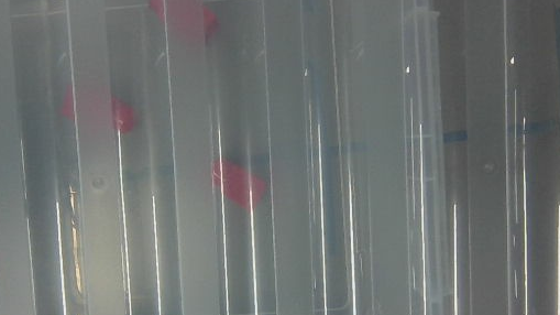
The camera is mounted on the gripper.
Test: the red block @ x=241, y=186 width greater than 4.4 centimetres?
No

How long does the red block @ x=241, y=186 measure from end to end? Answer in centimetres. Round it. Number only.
3

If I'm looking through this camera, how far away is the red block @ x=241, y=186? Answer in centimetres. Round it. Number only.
32

